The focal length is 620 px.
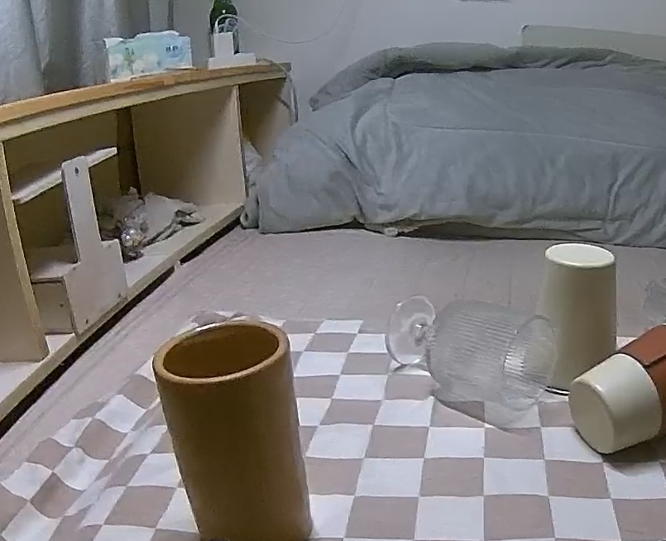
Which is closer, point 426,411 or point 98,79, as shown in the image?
point 426,411

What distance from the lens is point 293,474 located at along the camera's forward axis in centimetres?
30.5

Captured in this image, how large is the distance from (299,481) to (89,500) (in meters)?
0.20

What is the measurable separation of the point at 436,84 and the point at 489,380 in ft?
3.04

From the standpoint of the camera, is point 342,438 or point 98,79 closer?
point 342,438

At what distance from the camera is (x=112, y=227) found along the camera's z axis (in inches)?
38.51

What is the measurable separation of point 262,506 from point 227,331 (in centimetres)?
9.3

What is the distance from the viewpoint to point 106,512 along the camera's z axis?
35.9 centimetres

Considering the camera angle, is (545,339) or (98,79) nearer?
(545,339)

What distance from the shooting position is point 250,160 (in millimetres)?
1332

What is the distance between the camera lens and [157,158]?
1259 mm

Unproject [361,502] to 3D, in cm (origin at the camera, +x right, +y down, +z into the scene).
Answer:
(1.5, 13.6, 34.6)

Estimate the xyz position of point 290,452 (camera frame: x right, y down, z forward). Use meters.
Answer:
(-0.023, 0.090, 0.302)

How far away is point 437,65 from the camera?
1.29 metres

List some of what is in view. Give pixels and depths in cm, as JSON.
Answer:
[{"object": "cup", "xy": [654, 387], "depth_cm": 34.3}, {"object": "checkered cloth", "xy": [488, 526], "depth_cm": 31.3}]

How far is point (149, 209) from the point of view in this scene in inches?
40.56

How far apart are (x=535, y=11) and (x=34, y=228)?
3.724ft

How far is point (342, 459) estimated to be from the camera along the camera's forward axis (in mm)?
389
